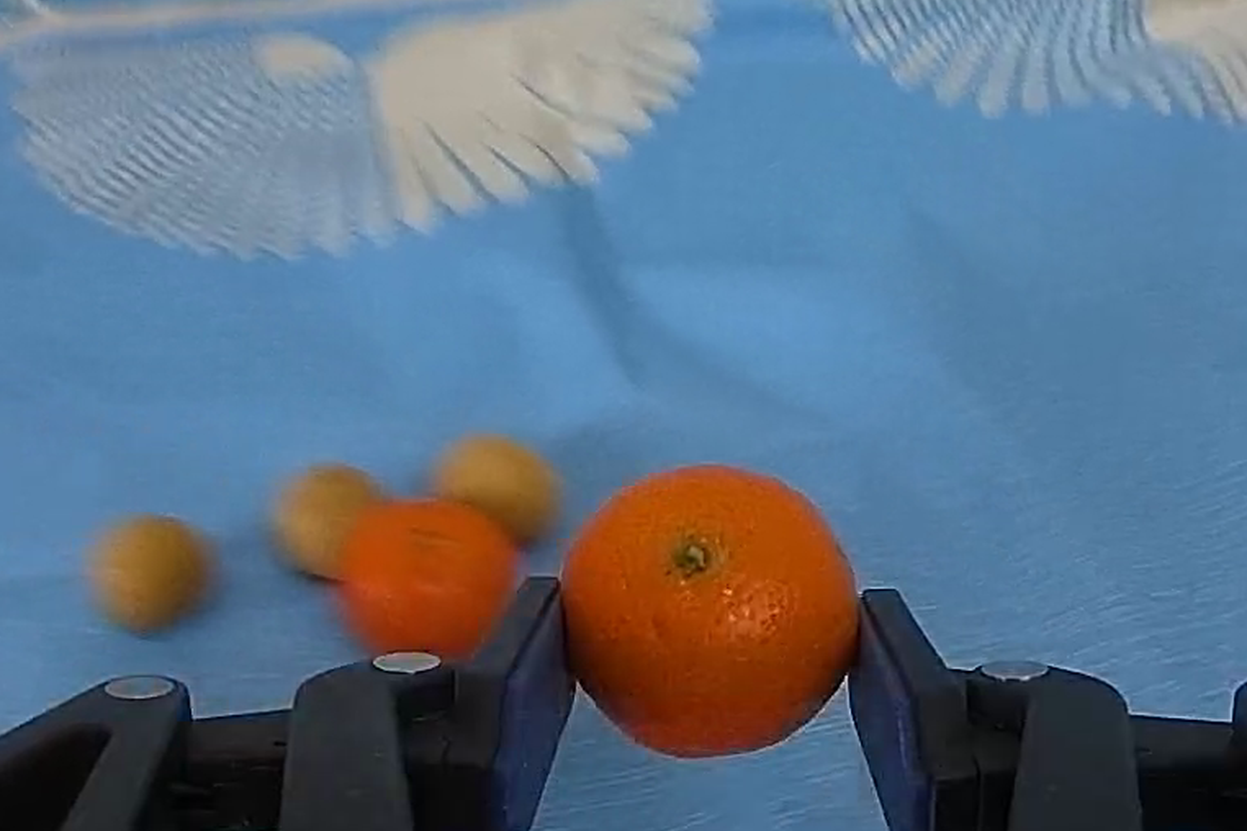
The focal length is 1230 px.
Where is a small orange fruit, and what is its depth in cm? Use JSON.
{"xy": [704, 591], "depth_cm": 12.4}
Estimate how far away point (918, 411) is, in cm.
29.0
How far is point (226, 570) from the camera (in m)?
0.259
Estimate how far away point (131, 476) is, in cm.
27.9
